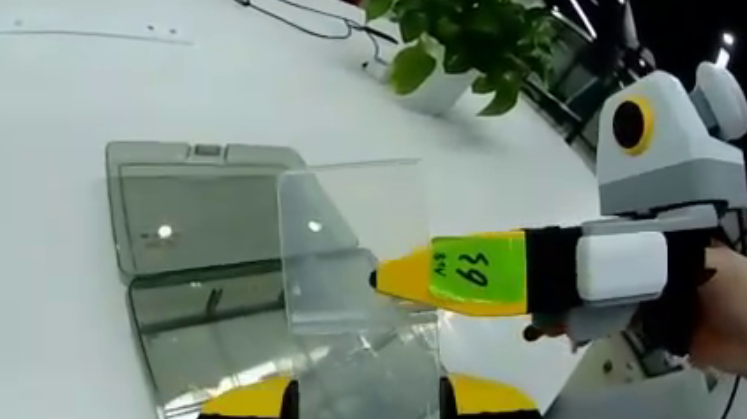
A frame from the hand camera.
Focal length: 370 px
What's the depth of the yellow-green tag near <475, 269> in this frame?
10.6 centimeters
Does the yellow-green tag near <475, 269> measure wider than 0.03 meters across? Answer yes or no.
No
